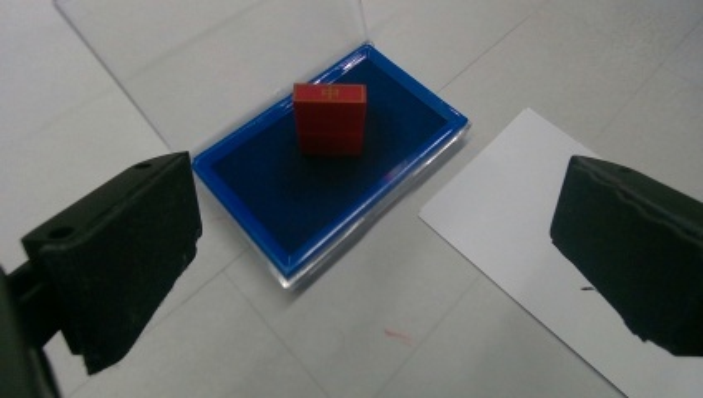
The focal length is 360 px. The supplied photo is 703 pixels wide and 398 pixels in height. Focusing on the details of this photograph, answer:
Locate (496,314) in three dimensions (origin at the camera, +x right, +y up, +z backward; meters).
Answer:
(0.070, -0.055, -0.173)

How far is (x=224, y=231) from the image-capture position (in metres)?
0.189

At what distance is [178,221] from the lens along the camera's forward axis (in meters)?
0.080

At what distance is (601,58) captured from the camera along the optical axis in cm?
25.1

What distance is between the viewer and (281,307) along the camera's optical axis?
173 millimetres

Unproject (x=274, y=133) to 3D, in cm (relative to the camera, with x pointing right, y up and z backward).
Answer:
(-4.3, 3.6, -19.9)

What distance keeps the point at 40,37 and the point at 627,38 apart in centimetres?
41.7

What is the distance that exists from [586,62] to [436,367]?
230 millimetres

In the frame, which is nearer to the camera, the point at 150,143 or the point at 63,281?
the point at 63,281

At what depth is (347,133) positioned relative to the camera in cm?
17.8

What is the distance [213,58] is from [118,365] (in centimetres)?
15.9

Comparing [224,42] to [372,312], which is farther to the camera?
[224,42]

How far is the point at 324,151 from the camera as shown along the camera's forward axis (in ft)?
0.625

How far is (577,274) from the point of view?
0.182 m

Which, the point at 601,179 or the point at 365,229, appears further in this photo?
the point at 365,229

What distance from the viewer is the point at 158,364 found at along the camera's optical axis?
0.526 ft

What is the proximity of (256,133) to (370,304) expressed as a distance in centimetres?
11.0

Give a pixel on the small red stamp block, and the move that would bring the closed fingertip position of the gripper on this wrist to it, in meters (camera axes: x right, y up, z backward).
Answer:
(329, 116), offset (-0.015, 0.034, -0.060)
